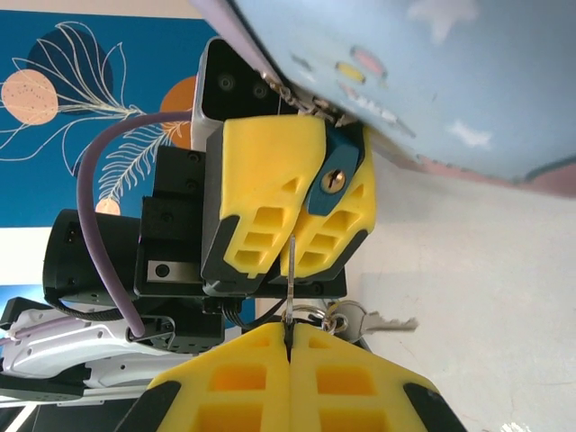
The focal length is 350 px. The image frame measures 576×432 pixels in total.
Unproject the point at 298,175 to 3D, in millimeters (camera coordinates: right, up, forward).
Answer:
(4, 12, 103)

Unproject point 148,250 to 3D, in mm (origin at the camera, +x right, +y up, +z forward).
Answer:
(-61, -15, 156)

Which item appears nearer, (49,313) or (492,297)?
(492,297)

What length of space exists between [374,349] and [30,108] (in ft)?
2.49

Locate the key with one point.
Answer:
[291, 270]

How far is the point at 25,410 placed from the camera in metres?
0.92

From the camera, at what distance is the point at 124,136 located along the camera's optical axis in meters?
0.71

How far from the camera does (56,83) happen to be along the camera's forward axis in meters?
0.68

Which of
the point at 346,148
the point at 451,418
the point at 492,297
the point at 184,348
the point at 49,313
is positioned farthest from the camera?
the point at 49,313

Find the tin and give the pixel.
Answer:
[433,81]

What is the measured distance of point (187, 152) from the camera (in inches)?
6.56

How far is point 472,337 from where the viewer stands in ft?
0.77

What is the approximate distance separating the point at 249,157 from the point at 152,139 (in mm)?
681

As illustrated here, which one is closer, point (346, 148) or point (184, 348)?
point (346, 148)

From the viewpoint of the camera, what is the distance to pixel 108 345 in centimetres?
30.4

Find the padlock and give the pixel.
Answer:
(335, 180)

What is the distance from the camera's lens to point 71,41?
2.208 ft

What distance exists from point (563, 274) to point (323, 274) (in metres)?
0.12

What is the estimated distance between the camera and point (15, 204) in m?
0.72

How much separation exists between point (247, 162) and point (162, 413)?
2.82 inches
